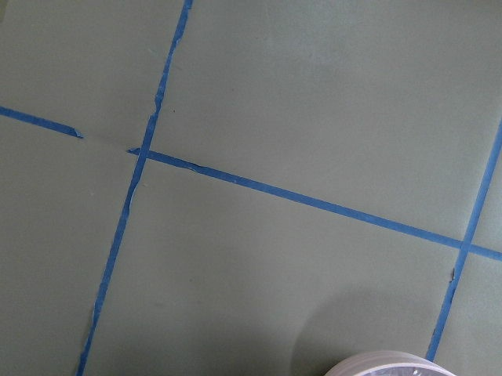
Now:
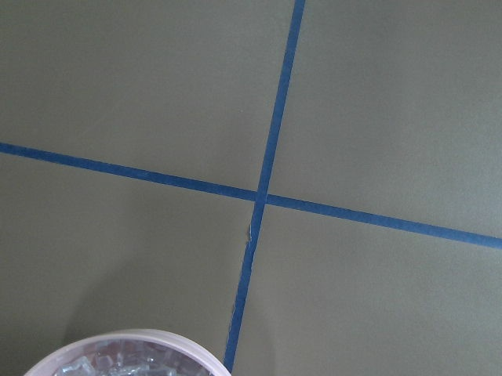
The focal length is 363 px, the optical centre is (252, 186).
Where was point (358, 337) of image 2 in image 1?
out of view
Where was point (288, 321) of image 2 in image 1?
[475, 344]
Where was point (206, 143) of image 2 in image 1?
[425, 197]
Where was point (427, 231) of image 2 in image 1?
out of view
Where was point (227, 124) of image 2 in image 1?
[444, 182]
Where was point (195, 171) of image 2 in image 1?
[414, 219]
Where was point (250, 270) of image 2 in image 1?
[450, 303]
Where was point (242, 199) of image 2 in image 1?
[450, 246]
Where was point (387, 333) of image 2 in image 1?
out of view
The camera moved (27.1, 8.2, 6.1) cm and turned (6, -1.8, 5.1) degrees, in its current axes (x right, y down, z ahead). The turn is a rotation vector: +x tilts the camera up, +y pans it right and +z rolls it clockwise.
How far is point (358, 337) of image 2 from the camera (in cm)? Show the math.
Match in image 1: out of view, so can't triangulate
Estimated depth ≈ 34.7 cm
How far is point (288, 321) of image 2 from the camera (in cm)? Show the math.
Match in image 1: (475, 344)
Lens distortion: small
Without the rotation = (475, 344) rotated by (-6, 1.8, -5.1) degrees = (519, 372)
Parallax in x = 519 − 288 = 231 px
Pixels from centre = 519 − 252 = 267 px
Depth = (focal length × move right − pixels from centre × move ahead) ÷ parallax = (363 × 27.1 − 267 × 6.1) ÷ 231 = (9837.3 − 1628.7) ÷ 231 = 8208.6 ÷ 231 = 35.5 cm
